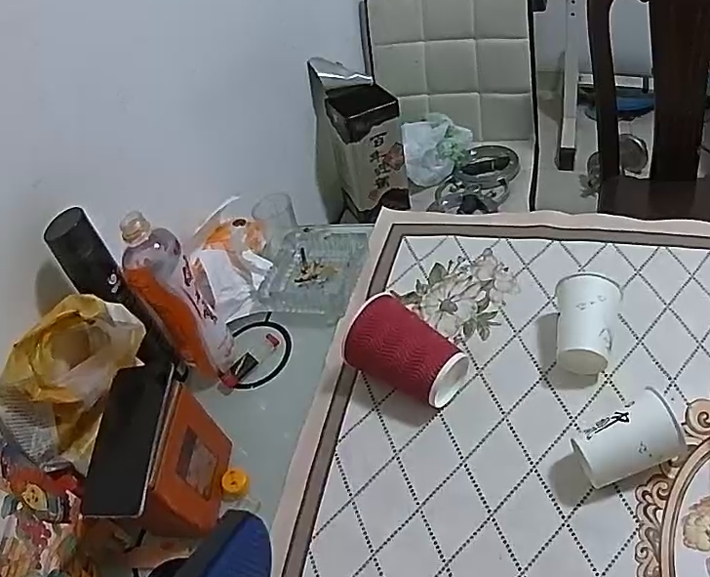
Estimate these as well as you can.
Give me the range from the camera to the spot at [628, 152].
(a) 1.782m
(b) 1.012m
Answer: a
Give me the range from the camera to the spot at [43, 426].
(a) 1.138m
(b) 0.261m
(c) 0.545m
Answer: c
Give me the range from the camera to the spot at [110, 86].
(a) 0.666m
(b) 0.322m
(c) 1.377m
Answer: a
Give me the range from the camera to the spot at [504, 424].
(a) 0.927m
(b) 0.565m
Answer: b
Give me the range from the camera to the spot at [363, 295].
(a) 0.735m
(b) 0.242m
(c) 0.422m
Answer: a
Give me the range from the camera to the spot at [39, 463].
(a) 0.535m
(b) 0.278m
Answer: a
